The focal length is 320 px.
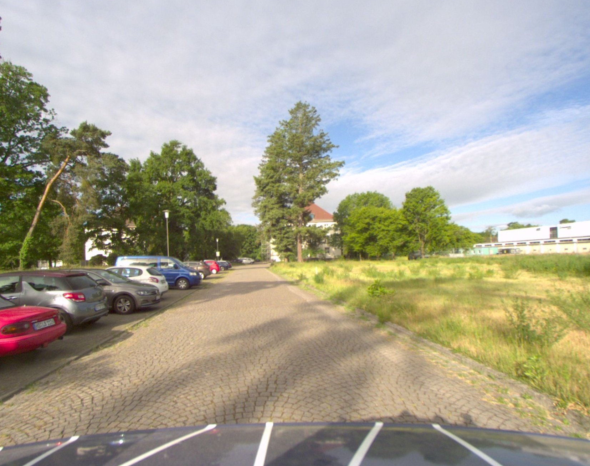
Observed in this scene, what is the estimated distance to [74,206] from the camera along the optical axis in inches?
1581

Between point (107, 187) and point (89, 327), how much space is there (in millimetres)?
50762

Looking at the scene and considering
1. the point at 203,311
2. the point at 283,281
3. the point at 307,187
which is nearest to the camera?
the point at 203,311

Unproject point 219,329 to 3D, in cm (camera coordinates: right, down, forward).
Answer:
(-181, 231, 748)

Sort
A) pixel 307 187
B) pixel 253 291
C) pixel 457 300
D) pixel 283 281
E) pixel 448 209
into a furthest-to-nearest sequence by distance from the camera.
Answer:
pixel 307 187
pixel 448 209
pixel 283 281
pixel 253 291
pixel 457 300

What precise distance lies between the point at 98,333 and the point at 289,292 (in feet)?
30.2

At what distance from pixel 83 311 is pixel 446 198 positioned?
5227cm

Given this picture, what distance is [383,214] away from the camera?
62403mm

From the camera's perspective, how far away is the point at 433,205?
5013cm

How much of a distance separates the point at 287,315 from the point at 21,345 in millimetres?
6303

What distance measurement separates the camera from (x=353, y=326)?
8.04 meters

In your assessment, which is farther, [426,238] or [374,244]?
[374,244]

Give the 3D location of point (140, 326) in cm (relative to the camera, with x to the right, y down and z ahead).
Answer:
(-424, 256, 840)

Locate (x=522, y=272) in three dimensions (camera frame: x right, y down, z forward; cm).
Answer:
(1352, 245, 2042)

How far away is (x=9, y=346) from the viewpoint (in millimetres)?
4306

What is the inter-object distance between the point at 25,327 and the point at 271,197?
185 feet

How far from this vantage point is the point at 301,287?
1890 cm

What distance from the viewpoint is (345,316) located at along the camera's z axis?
373 inches

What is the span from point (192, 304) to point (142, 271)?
255 cm

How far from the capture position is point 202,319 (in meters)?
8.93

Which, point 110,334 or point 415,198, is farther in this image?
point 415,198

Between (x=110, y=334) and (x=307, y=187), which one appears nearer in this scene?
(x=110, y=334)

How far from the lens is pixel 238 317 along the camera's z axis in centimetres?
907
